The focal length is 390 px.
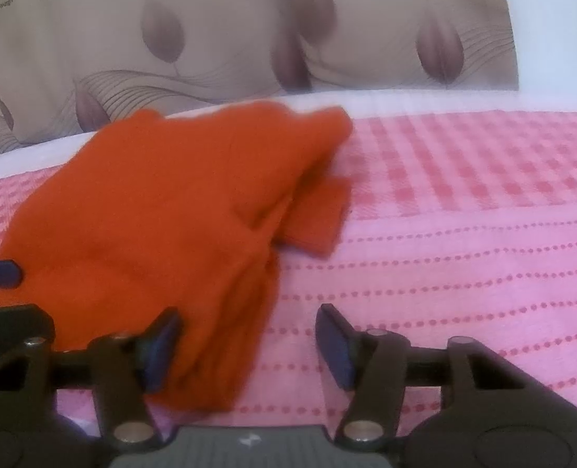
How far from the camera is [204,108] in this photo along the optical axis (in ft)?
1.38

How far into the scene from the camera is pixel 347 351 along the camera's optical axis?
9.9 centimetres

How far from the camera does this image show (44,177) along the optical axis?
1.175 ft

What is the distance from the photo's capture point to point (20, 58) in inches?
15.45

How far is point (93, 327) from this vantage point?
0.14 m

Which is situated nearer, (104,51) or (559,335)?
(559,335)

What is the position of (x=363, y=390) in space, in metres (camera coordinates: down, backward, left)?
(0.029, -0.068, -0.014)

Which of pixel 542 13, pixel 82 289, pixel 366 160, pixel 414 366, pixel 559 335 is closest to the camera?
pixel 414 366

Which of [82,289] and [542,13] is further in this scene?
[542,13]

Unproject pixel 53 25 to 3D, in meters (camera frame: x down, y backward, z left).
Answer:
(-0.264, -0.374, 0.288)

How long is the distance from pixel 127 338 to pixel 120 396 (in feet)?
0.11

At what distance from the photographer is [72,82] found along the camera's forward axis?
425 mm

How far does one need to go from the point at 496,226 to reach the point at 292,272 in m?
0.12

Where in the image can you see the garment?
[184, 215]

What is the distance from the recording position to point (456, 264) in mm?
177

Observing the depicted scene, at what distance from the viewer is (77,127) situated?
46.3cm

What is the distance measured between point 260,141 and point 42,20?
16.02 inches

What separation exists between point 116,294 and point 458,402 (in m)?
0.15
